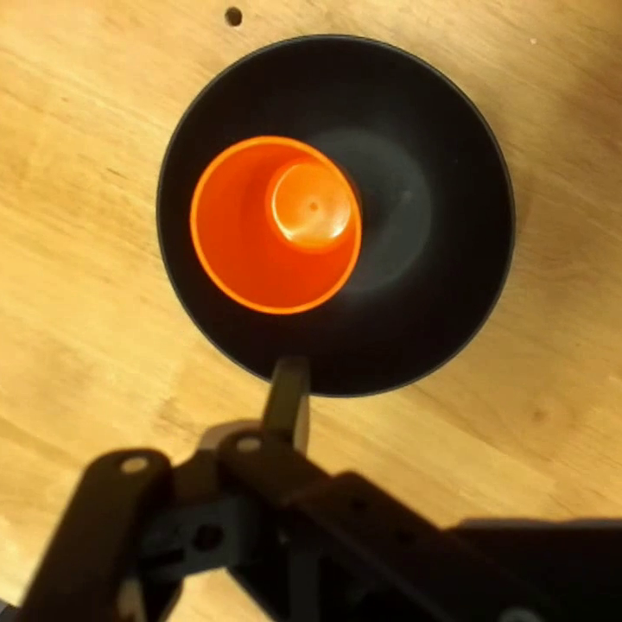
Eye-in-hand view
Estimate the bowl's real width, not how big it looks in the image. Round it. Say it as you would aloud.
seventeen centimetres
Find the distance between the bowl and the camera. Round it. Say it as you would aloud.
thirty-four centimetres
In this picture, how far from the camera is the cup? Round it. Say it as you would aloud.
thirty-three centimetres
